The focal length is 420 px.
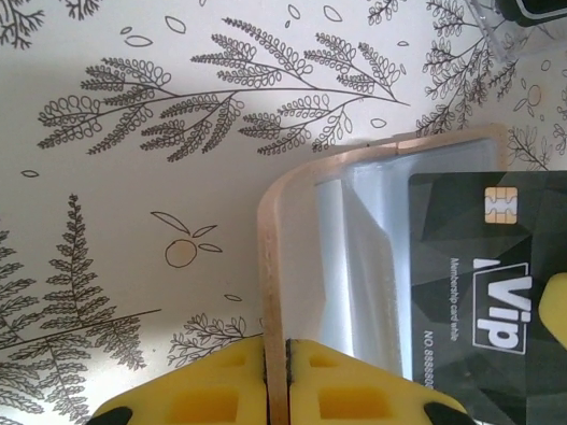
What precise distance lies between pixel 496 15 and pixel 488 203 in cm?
7.9

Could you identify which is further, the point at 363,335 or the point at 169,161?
the point at 363,335

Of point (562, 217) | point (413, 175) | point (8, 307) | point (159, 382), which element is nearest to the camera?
point (159, 382)

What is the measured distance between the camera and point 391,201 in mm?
139

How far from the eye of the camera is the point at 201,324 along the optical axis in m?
0.119

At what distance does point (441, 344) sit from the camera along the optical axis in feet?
0.464

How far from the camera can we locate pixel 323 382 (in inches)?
2.78

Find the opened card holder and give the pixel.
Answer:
(268, 239)

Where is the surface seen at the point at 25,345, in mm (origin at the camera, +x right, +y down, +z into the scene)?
(-61, 32, 97)

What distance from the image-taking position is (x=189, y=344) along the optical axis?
118 mm

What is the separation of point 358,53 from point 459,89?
4.9 centimetres

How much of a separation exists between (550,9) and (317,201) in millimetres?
107

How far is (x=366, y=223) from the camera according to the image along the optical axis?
0.135 meters

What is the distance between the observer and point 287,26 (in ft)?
0.382

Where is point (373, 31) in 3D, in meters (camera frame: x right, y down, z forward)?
(0.028, -0.057, 0.131)

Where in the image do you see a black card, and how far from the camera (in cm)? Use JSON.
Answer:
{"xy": [481, 292], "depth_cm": 13.3}

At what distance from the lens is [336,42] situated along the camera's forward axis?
0.125 metres

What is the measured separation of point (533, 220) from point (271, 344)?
0.294 ft

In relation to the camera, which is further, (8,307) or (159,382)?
(8,307)
